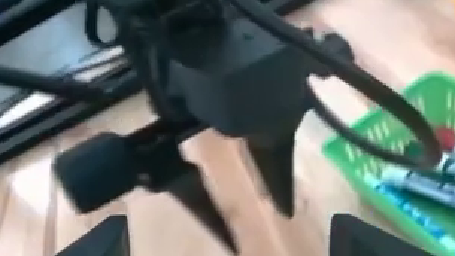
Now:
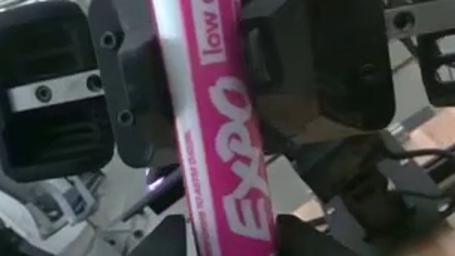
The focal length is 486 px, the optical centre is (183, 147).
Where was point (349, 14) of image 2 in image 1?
moved
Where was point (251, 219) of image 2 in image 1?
moved
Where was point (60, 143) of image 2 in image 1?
moved
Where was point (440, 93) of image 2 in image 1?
moved
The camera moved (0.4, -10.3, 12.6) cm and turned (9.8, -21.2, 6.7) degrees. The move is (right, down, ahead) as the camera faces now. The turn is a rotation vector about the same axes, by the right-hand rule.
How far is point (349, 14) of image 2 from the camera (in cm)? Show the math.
Same point in image 1: it moved, so can't triangulate
Estimated depth: about 13.6 cm
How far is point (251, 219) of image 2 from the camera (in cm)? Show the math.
Same point in image 1: it moved, so can't triangulate
Estimated depth: about 9.2 cm
